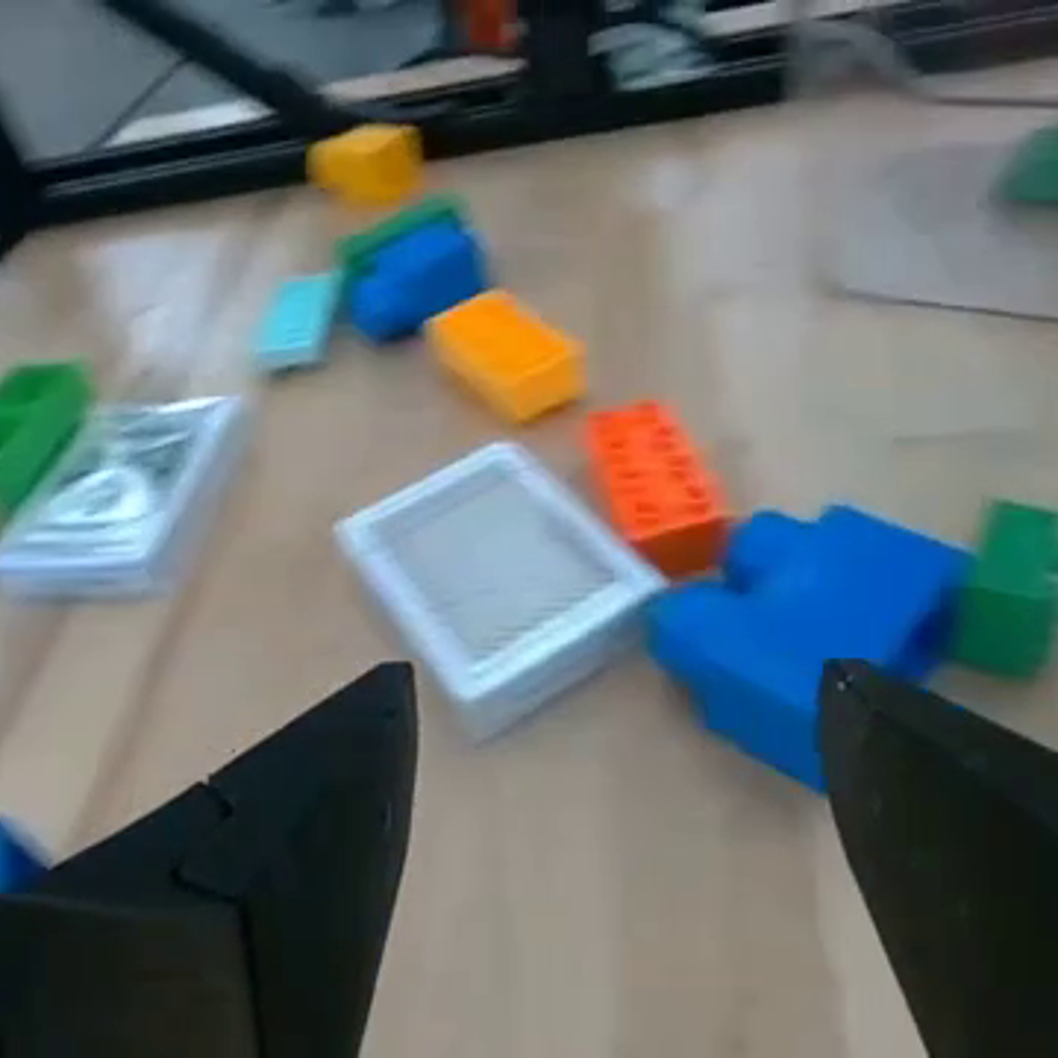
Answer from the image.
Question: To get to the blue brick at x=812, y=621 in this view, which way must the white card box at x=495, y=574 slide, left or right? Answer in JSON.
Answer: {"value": "right"}

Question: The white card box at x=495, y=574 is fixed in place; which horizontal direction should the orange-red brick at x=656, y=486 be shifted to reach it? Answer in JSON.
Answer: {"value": "left"}

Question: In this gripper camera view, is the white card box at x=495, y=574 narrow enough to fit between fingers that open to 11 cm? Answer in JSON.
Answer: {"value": true}

